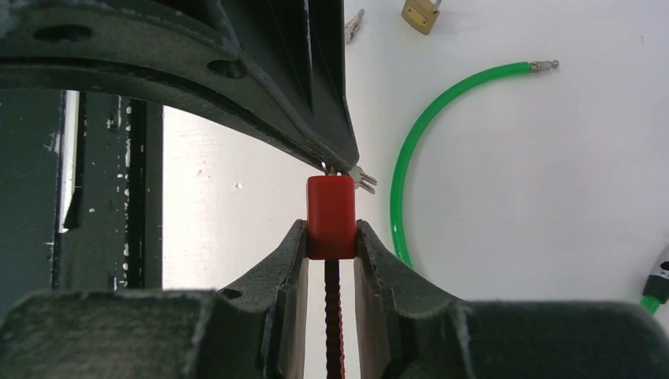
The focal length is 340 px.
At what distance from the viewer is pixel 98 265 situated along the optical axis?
0.973ft

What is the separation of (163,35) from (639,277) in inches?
17.29

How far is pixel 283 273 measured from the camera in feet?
0.29

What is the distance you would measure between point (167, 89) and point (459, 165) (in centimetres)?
30.0

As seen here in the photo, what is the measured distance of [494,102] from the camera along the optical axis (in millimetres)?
355

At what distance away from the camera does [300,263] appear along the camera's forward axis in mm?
102

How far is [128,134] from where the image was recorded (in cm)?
32.1

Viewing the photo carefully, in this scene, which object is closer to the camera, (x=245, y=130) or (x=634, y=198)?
(x=245, y=130)

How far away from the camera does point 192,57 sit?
2.90 inches

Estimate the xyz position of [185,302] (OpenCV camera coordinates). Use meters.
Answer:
(-0.015, 0.011, 0.034)

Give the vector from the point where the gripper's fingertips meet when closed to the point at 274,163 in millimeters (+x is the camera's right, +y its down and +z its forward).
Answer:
(-58, -42, 178)

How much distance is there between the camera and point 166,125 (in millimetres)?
328

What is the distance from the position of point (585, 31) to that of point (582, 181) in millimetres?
176

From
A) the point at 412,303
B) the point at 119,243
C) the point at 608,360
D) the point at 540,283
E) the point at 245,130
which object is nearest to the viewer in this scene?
the point at 608,360

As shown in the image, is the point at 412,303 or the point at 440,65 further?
the point at 440,65

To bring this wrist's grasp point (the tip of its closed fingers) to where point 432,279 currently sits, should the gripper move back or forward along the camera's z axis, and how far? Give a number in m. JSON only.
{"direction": "forward", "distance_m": 0.168}

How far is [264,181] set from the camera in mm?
324

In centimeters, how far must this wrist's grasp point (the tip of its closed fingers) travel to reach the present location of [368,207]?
17.9

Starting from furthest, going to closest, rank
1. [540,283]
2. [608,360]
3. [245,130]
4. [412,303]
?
[540,283] → [245,130] → [412,303] → [608,360]

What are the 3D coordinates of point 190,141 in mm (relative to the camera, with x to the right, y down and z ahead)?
(-141, -46, 326)

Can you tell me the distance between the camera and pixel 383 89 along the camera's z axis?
1.146 feet

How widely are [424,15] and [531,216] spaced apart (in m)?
0.23

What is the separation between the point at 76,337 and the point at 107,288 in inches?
12.76

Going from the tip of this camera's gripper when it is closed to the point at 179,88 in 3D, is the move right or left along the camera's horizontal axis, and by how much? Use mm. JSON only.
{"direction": "left", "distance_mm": 40}

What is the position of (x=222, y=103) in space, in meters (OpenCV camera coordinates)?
(-0.034, -0.025, 0.100)

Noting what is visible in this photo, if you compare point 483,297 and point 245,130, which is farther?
point 483,297

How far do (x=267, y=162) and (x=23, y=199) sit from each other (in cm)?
21.8
